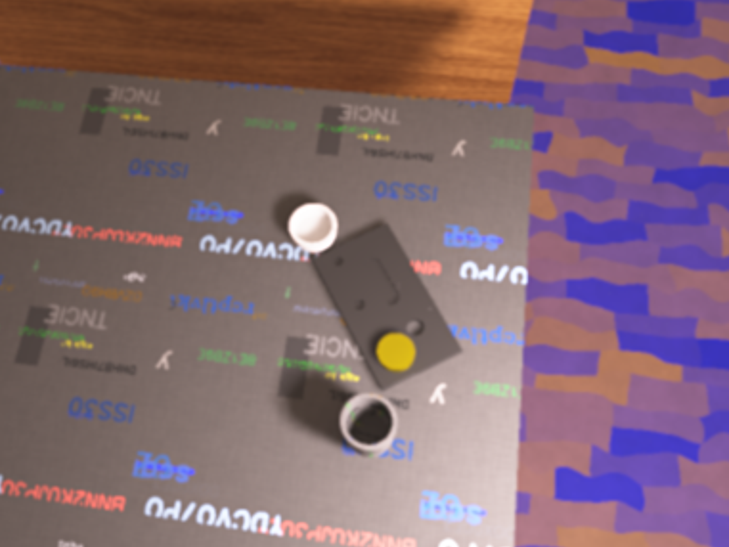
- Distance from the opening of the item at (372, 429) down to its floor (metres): 0.058
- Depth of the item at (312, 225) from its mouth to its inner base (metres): 0.018
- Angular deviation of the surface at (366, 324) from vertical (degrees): 90
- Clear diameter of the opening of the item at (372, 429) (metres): 0.051
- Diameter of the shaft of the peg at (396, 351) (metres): 0.042
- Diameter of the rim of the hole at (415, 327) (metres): 0.020
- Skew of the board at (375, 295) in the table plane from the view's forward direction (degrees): 25
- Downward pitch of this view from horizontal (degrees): 68
